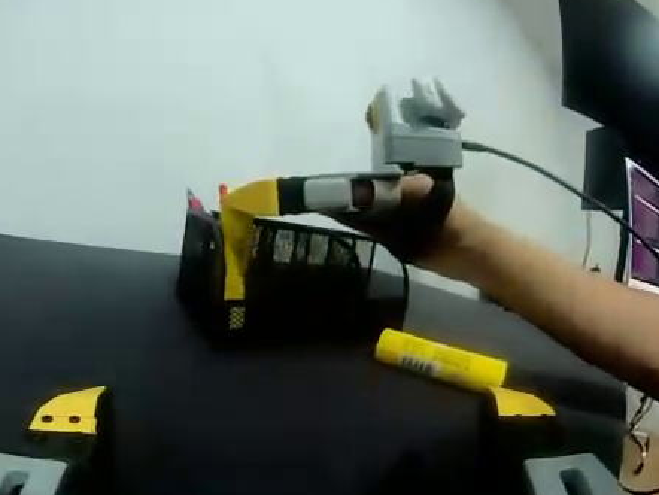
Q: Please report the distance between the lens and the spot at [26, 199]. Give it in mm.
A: The distance between the camera and the spot at [26, 199] comes out to 377 mm.
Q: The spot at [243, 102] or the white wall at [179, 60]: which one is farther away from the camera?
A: Looking at the spot at [243, 102] and the white wall at [179, 60], the one further back is the spot at [243, 102].
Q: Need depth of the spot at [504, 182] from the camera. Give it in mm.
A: The scene depth at the spot at [504, 182] is 1251 mm.
